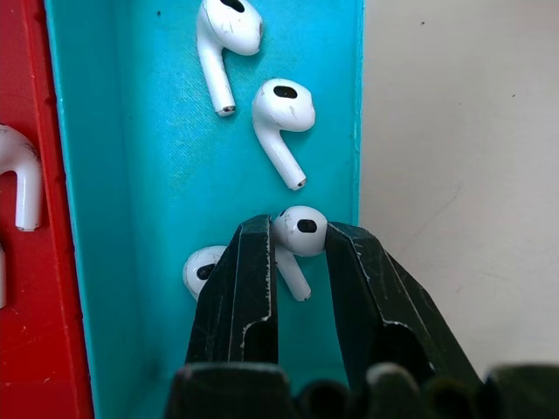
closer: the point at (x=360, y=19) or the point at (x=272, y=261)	point at (x=272, y=261)
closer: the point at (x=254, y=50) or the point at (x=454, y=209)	point at (x=254, y=50)
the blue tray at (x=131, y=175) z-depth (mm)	106
